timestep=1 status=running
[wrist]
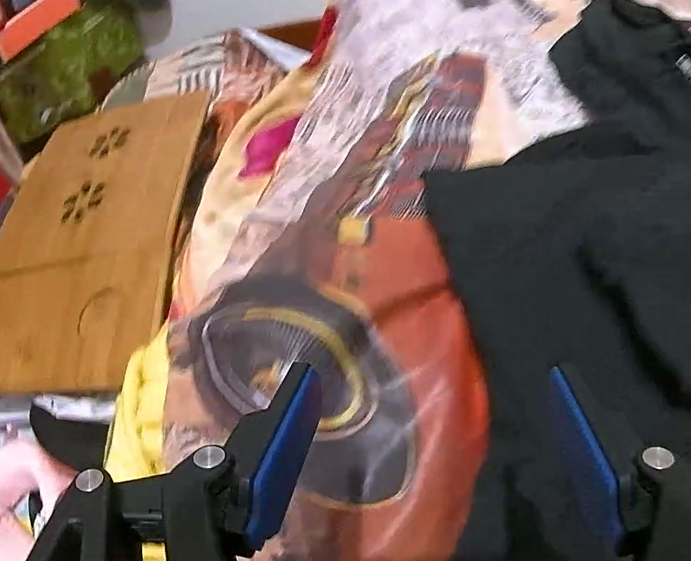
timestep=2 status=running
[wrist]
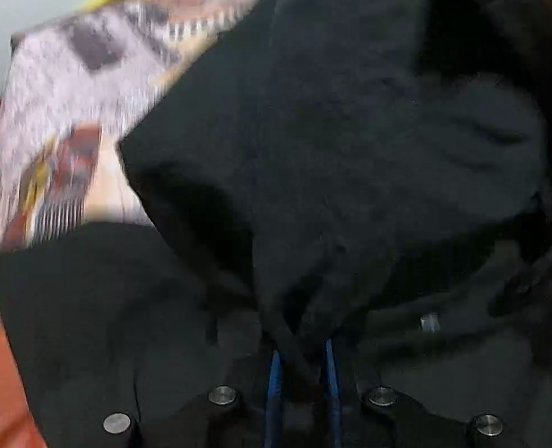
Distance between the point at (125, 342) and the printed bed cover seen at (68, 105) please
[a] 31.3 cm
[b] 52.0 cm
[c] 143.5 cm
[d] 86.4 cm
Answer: [a] 31.3 cm
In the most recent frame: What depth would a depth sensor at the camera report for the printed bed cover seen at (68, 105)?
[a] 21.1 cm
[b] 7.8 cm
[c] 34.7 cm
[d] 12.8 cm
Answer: [c] 34.7 cm
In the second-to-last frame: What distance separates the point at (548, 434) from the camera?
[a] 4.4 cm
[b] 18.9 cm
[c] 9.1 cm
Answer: [b] 18.9 cm
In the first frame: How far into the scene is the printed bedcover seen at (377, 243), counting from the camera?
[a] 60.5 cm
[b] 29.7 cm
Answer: [b] 29.7 cm
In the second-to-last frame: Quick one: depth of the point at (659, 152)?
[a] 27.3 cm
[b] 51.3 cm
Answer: [a] 27.3 cm
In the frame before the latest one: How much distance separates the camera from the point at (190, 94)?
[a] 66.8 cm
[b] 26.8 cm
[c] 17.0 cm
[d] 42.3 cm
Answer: [a] 66.8 cm
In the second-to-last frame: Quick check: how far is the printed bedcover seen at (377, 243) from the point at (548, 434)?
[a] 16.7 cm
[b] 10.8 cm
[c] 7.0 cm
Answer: [a] 16.7 cm
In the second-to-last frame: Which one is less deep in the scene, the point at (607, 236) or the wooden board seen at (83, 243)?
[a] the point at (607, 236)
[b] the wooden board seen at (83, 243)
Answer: [a] the point at (607, 236)
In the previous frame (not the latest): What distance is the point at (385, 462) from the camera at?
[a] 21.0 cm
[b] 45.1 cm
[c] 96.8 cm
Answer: [a] 21.0 cm
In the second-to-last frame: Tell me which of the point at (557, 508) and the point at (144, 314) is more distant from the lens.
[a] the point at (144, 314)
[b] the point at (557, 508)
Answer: [a] the point at (144, 314)
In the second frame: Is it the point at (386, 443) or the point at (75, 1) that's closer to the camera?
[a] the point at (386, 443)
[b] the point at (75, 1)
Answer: [a] the point at (386, 443)
